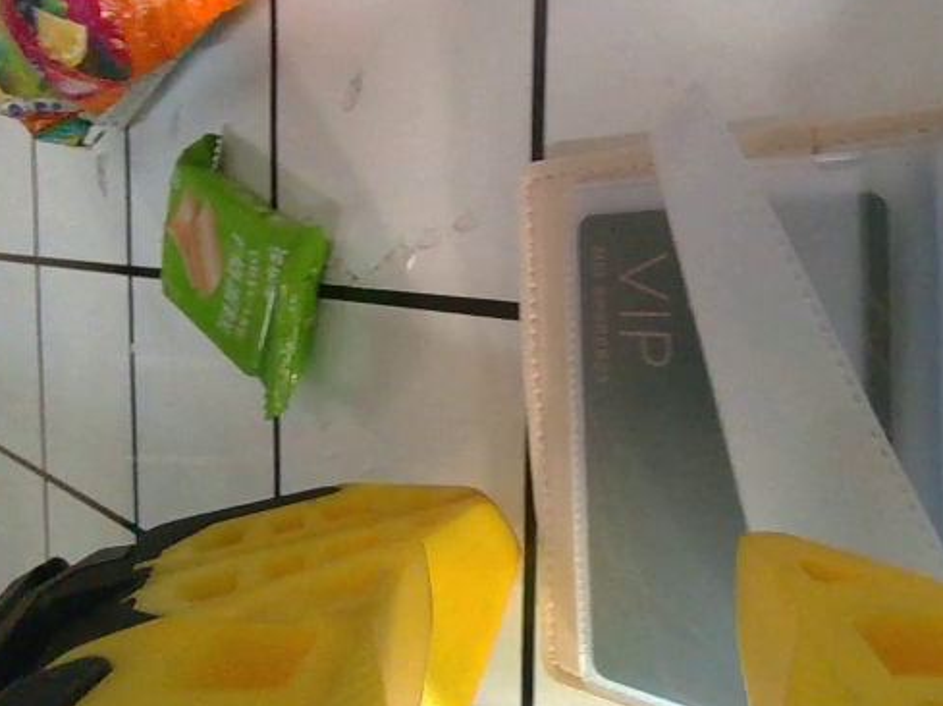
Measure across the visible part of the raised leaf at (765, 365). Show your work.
Actual size ≈ 2.2 cm
Edge pixels: (713, 392), (834, 331)
Apparent size = √((834 − 713)² + (392 − 331)²) = 136 px
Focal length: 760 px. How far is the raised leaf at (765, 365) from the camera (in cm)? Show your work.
Depth = focal length × actual size ÷ apparent size = 760 × 2.2 ÷ 136 = 12.3 cm
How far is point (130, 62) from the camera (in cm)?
21.1
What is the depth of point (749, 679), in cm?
8.9
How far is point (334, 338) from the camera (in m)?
0.204
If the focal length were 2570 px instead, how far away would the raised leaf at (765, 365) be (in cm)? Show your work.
Depth = focal length × actual size ÷ apparent size = 2570 × 2.2 ÷ 136 = 41.6 cm
